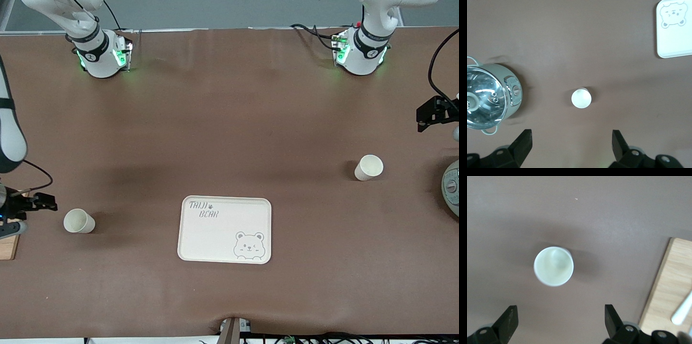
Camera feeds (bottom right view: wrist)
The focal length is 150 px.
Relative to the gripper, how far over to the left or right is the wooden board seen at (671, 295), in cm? 24.2 centimetres to the right or so.
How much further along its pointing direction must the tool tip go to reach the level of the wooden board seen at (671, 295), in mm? Approximately 163 millimetres.
